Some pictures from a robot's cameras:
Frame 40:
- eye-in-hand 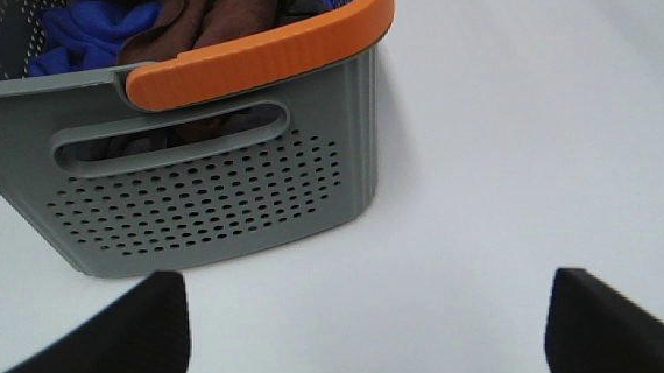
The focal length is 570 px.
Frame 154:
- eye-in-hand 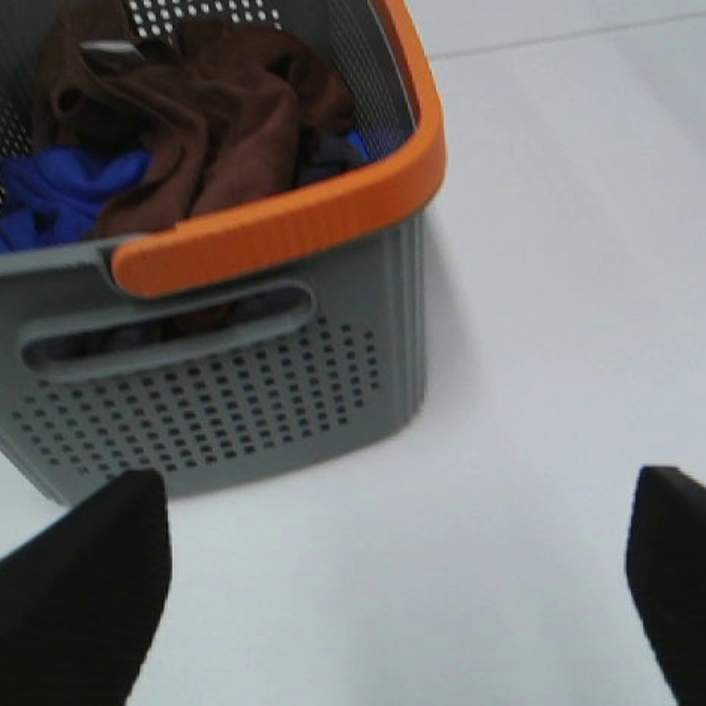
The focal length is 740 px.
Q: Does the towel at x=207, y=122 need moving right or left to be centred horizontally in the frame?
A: Right.
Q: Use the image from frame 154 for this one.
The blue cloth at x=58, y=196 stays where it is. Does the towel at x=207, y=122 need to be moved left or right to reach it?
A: Left.
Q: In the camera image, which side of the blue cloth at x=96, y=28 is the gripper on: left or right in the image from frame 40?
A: Right.
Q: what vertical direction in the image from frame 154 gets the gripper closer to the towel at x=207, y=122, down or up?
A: Up.
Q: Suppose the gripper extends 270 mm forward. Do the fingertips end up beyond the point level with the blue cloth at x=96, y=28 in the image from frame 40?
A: No.
